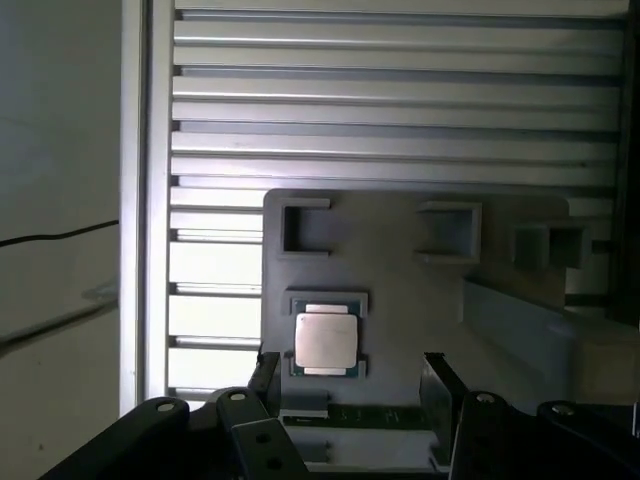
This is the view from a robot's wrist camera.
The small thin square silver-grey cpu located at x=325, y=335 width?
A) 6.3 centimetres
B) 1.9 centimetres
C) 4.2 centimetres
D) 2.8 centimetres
C
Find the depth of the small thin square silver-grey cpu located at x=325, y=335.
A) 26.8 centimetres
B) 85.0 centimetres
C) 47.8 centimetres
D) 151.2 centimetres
A
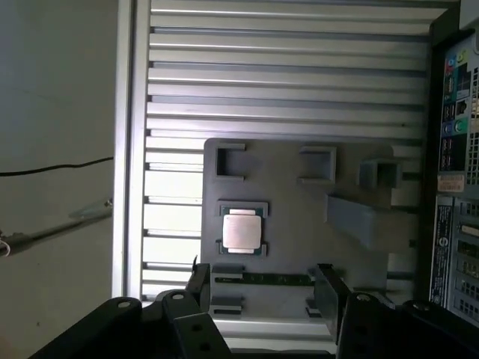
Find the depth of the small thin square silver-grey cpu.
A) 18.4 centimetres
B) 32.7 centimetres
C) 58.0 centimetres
B
